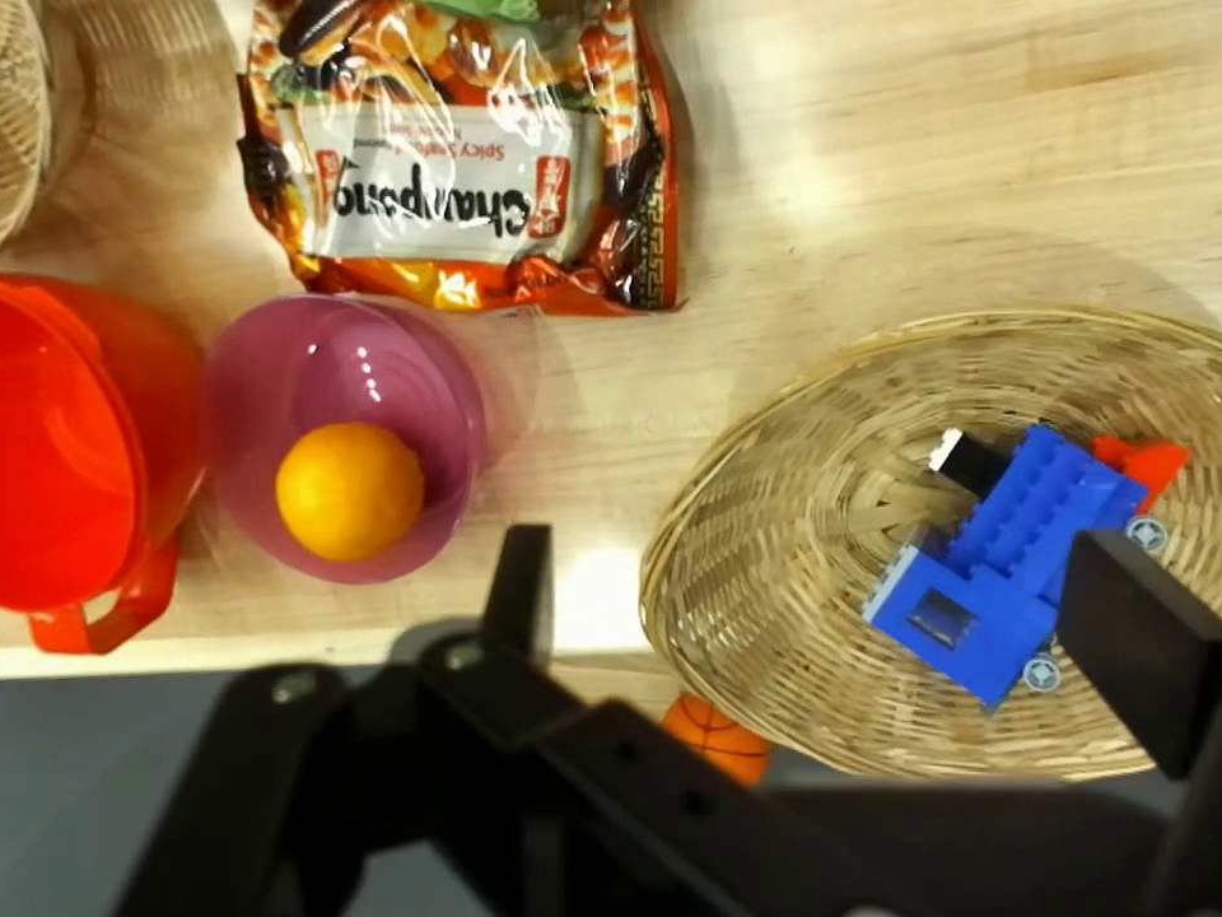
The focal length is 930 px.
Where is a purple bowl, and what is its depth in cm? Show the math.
Position in the image: (323, 361)
Edge pixels: (342, 298), (350, 582)
Apparent size = sqrt((350 - 342)^2 + (582 - 298)^2) = 284 px
Real size ≈ 11.7 cm
Depth = focal length * real size / apparent size = 930 * 11.7 / 284 = 38.3 cm
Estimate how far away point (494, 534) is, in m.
0.413
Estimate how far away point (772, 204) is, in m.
0.346
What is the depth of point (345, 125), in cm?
32.9
